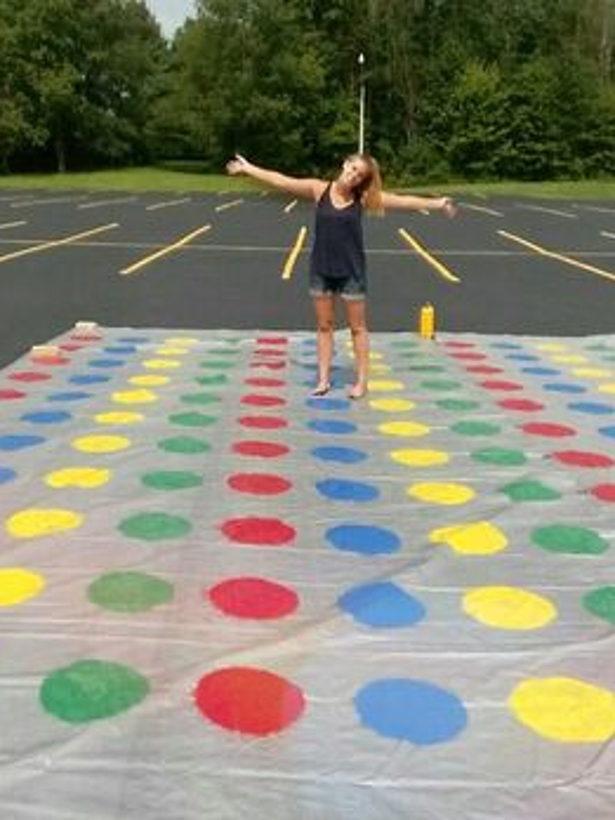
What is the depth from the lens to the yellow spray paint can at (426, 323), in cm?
800.0
